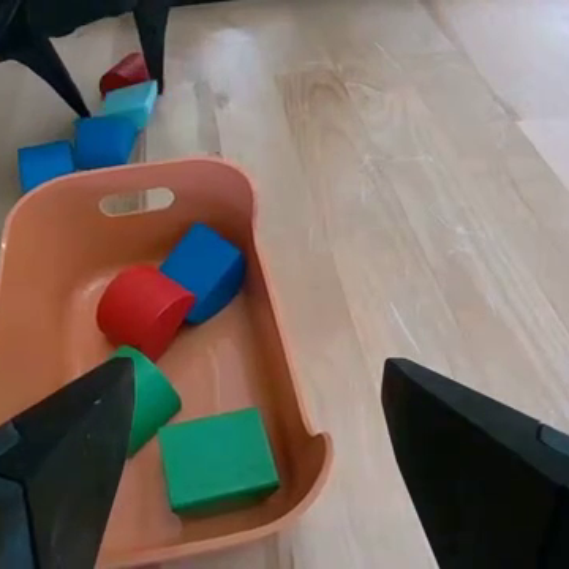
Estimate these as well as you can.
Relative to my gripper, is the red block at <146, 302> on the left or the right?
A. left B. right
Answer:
A.
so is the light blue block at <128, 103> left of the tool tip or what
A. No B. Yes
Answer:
B.
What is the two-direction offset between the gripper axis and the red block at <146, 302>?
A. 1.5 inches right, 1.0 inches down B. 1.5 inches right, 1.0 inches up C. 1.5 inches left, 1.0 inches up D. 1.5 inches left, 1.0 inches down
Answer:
D.
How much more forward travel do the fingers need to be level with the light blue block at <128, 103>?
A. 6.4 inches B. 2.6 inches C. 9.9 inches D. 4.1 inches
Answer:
C.
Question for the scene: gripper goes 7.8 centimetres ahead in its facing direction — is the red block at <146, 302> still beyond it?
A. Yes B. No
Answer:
A.
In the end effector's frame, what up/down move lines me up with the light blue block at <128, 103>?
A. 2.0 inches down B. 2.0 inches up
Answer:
B.
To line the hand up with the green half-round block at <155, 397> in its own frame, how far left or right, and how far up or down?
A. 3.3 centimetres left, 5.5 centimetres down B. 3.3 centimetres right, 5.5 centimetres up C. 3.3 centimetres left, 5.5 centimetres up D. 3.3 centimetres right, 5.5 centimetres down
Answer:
A.
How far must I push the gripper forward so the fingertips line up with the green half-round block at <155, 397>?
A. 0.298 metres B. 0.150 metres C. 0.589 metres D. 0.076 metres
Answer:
D.
